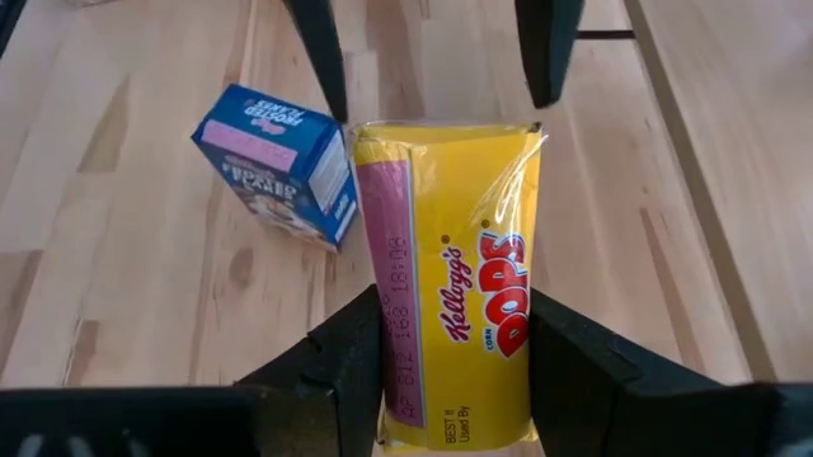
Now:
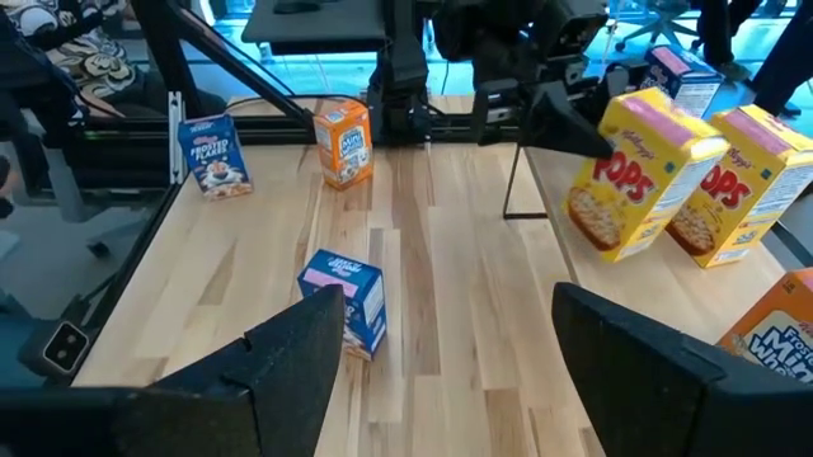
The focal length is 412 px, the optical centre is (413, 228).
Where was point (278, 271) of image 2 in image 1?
[197, 119]
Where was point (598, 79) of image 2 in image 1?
out of view
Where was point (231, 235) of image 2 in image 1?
[123, 64]
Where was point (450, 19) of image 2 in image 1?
out of view
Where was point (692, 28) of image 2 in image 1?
out of view
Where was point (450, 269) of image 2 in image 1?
[451, 116]
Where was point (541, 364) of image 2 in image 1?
[577, 255]
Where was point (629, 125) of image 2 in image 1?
out of view
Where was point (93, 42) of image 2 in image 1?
out of view
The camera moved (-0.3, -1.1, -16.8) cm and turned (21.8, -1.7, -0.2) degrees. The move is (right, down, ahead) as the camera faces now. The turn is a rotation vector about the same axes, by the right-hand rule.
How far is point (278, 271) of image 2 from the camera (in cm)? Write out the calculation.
Same point in image 1: (197, 119)
Lens distortion: small
Without the rotation = (197, 119) rotated by (-21.8, 1.7, 0.2) degrees = (218, 278)
Disparity in x = 218 - 278 = -60 px
Pixels from centre = 218 - 413 = -195 px
Depth = (focal length * move right - pixels from centre * move ahead) / disparity = (412 * (-0.3) - (-195) * (-16.8)) / (-60) = (-123.6 - 3276) / (-60) = -3399.6 / (-60) = 56.7 cm
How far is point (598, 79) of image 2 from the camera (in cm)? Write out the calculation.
Same point in image 1: out of view, so can't triangulate
Depth by eye ≈ 37.8 cm
